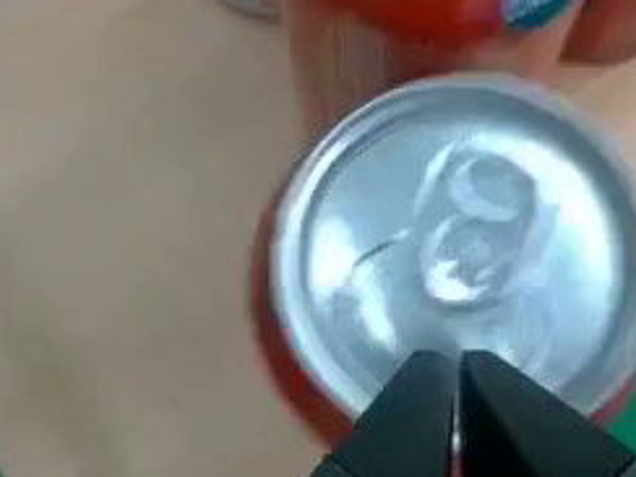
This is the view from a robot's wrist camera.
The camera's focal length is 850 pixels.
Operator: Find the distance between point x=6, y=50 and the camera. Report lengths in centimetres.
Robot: About 26.8 cm.
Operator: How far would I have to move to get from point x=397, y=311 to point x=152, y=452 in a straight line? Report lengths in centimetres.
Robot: Around 13.9 cm.
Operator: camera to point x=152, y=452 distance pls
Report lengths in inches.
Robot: Maybe 9.4 in.
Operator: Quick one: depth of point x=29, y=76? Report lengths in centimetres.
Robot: Maybe 26.5 cm.
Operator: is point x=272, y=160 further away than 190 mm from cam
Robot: yes
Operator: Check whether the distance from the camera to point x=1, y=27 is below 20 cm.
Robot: no
